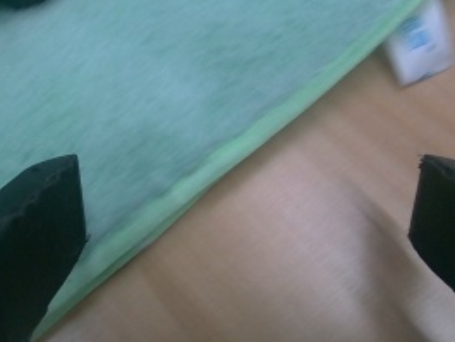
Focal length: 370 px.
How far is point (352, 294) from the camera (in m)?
0.104
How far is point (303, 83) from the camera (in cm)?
12.4
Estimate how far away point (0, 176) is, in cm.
11.7
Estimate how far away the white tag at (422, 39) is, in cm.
13.5
